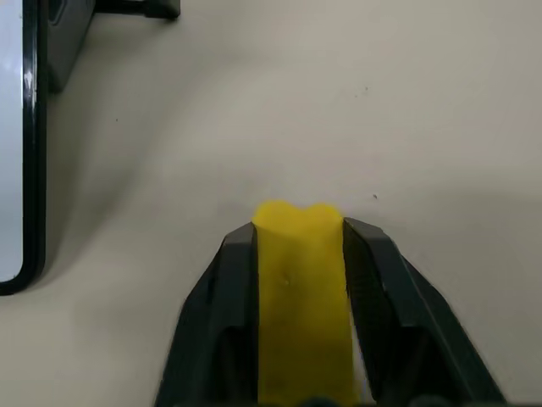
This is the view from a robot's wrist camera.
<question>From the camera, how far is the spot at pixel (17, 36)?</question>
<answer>approximately 8.4 centimeters</answer>
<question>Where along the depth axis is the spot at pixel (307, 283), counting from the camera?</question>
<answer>approximately 9.2 centimeters</answer>
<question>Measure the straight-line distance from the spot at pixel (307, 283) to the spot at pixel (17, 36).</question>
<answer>approximately 9.9 centimeters</answer>
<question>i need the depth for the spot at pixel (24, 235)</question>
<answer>approximately 8.9 centimeters</answer>
